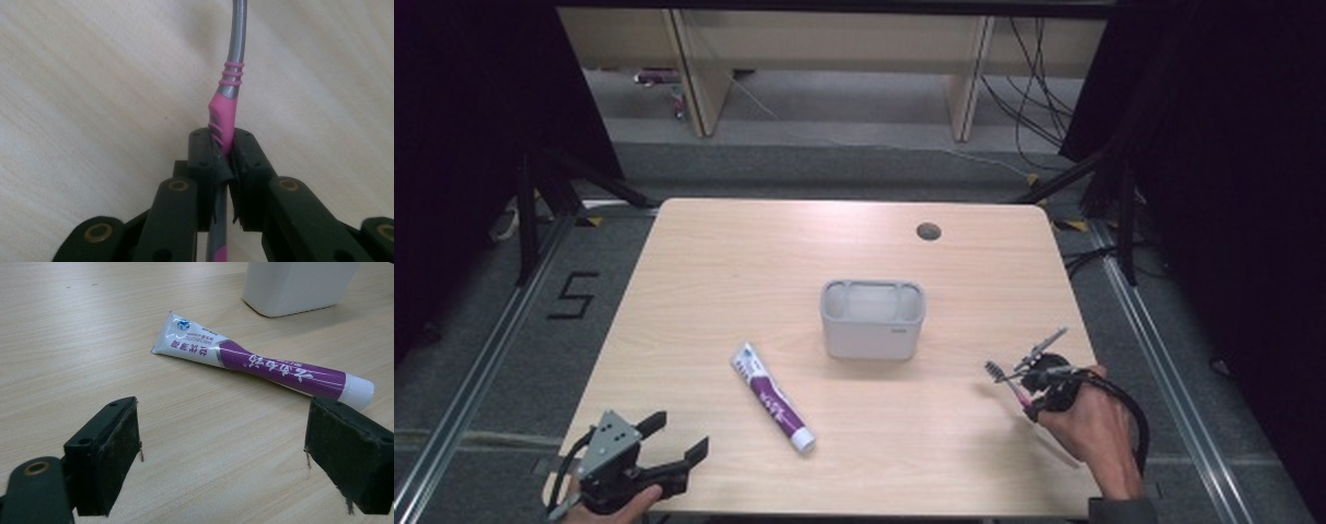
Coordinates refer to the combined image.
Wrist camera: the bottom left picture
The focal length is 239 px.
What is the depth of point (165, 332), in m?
0.229
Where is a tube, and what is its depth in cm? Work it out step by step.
Position in the image: (262, 366)
Edge pixels: (161, 332), (373, 390)
Size in pixels = √((373 − 161)² + (390 − 332)²) = 220 px
Real size ≈ 19.0 cm
Depth = focal length × real size ÷ size in pixels = 239 × 19.0 ÷ 220 = 20.6 cm
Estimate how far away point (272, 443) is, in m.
0.176
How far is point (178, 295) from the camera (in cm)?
33.6
